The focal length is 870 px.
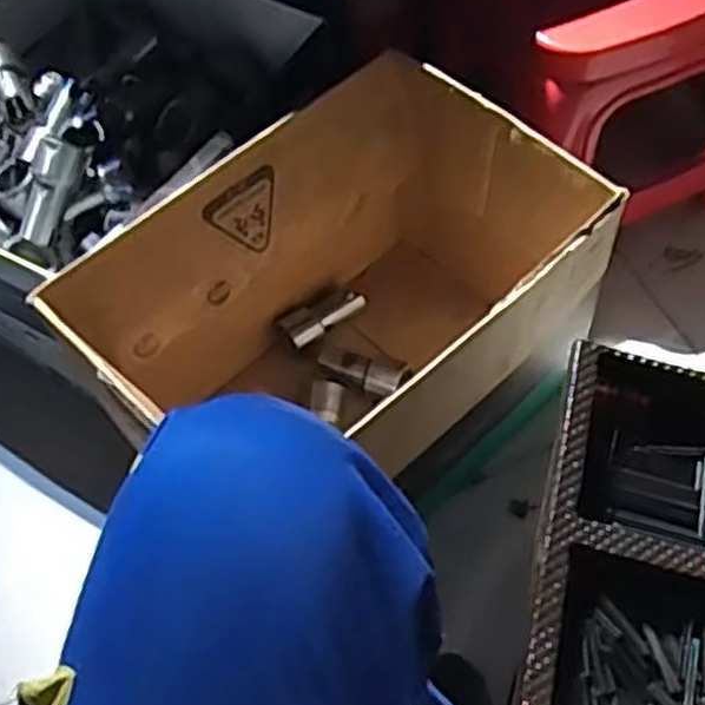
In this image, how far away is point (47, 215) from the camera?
754 mm

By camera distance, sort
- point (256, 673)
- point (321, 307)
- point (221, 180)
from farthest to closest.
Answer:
point (321, 307) > point (221, 180) > point (256, 673)

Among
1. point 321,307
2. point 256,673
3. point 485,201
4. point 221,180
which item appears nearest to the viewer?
point 256,673

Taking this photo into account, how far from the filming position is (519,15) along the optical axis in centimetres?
82.6

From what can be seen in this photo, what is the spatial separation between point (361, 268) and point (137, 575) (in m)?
0.616

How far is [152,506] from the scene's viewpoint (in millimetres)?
352

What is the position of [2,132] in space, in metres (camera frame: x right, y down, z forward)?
(-0.309, -0.195, 0.781)

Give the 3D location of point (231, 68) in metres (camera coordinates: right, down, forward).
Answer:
(-0.114, -0.269, 0.830)

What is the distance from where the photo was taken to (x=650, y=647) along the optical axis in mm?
412

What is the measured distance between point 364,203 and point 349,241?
6.1cm

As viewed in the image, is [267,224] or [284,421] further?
[267,224]

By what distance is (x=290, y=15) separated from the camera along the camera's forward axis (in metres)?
0.814

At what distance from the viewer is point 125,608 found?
13.51 inches

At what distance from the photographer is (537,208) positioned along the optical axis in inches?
28.25

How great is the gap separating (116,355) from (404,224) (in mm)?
361

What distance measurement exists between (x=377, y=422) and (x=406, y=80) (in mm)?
310

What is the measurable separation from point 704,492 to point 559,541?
104mm

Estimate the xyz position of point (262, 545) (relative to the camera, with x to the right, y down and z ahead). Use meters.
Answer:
(-0.036, 0.077, 0.347)

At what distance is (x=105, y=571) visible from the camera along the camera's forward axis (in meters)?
0.353

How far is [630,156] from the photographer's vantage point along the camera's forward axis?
0.944 meters

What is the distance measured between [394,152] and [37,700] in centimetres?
57.9

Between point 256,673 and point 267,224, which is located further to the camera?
point 267,224

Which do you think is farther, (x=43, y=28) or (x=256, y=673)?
(x=43, y=28)
